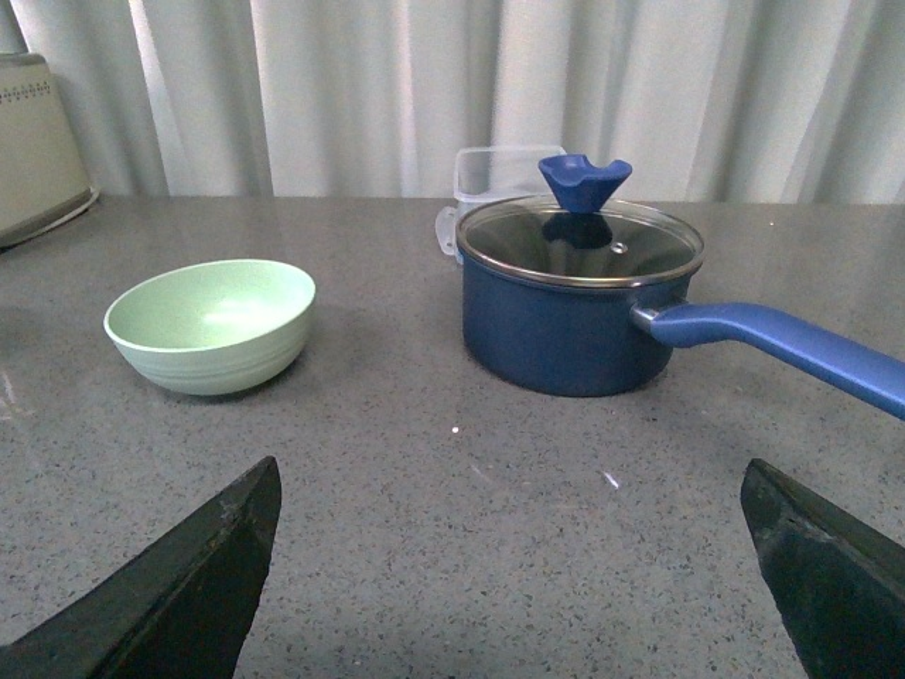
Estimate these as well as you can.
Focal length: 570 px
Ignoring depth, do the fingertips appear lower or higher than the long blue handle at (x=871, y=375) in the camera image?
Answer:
Lower
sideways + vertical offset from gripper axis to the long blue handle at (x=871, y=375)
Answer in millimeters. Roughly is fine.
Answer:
Right: 169 mm, down: 59 mm
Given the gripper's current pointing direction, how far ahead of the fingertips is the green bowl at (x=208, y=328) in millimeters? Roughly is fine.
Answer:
Roughly 305 mm
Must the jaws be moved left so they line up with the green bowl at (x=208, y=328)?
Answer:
Yep
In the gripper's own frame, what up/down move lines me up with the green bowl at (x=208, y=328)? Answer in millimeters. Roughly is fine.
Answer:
Down: 135 mm
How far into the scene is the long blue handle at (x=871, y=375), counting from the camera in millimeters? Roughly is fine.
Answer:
Roughly 236 mm
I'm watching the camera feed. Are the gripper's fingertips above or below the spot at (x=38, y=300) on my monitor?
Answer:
Below
